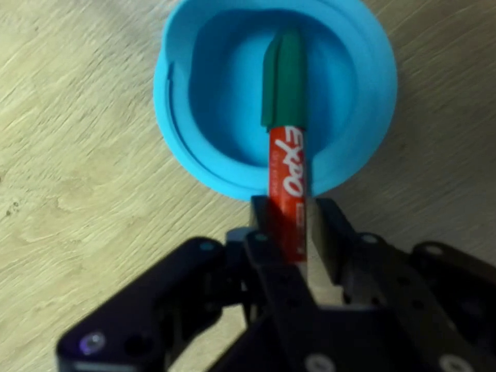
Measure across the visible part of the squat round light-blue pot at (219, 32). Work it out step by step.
Physical size ≈ 10.8 cm
Edge pixels: (154, 99), (395, 99)
Apparent size = 395 - 154 = 241 px
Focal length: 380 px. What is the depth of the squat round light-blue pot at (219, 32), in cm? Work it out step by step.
Depth = focal length · physical size / apparent size = 380 · 10.8 / 241 = 17.0 cm
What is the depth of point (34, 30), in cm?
24.6
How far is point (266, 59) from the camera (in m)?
0.18
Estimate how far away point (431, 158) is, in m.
0.23
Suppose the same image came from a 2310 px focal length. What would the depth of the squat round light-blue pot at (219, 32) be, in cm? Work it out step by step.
Depth = focal length · physical size / apparent size = 2310 · 10.8 / 241 = 103.5 cm
